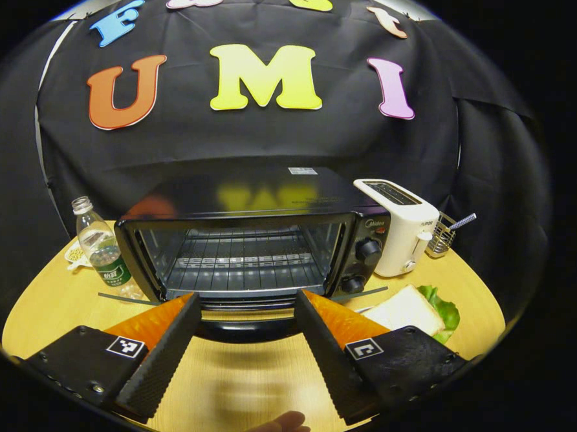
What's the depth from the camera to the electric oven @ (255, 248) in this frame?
0.370 metres
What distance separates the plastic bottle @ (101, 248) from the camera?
0.192 metres
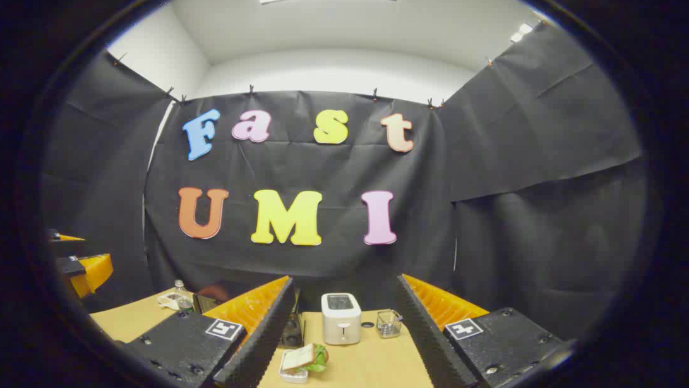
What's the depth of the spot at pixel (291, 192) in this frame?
1.026 metres
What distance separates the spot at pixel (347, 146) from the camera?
1.121 metres
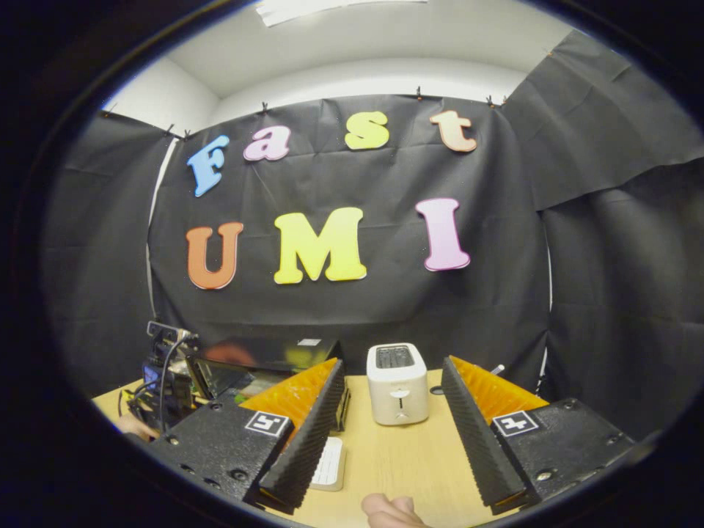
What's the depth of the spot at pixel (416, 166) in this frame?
0.846 metres
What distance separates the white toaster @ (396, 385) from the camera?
0.378 metres
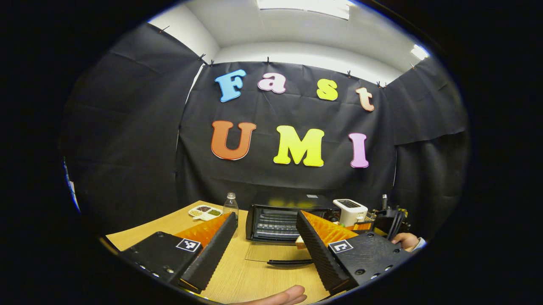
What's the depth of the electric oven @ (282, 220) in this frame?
0.547 metres
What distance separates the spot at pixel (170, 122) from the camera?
0.712 metres
